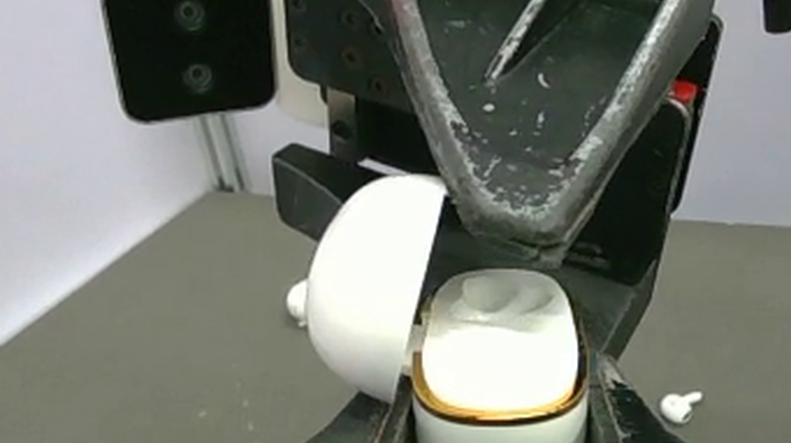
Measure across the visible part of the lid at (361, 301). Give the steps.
Actual size ≈ 3.0 cm
Edges: (343, 379), (391, 178)
Size in pixels = √((391 − 343)² + (379 − 178)²) = 207 px
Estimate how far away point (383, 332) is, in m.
0.117
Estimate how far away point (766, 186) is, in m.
0.791
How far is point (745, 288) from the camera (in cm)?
66.8
